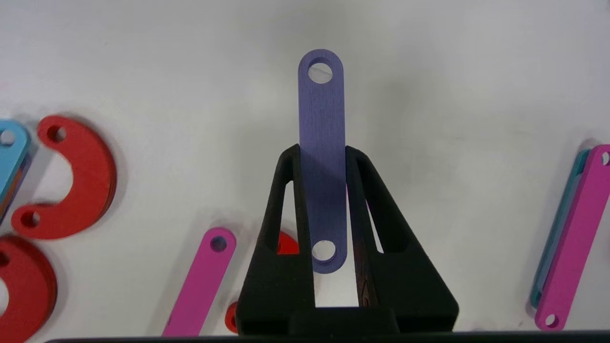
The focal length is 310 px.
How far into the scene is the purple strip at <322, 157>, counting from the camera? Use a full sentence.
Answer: The range from the camera to the purple strip at <322, 157> is 12.1 centimeters.
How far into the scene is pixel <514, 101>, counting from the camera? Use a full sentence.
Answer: The range from the camera to pixel <514, 101> is 20.4 centimeters.
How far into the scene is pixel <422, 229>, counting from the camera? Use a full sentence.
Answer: The range from the camera to pixel <422, 229> is 20.2 centimeters.
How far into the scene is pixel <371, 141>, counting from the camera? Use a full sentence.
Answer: The range from the camera to pixel <371, 141> is 19.6 centimeters.
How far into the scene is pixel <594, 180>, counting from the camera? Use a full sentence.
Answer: The range from the camera to pixel <594, 180> is 19.9 centimeters.
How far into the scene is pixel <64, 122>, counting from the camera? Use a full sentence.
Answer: The range from the camera to pixel <64, 122> is 16.9 centimeters.
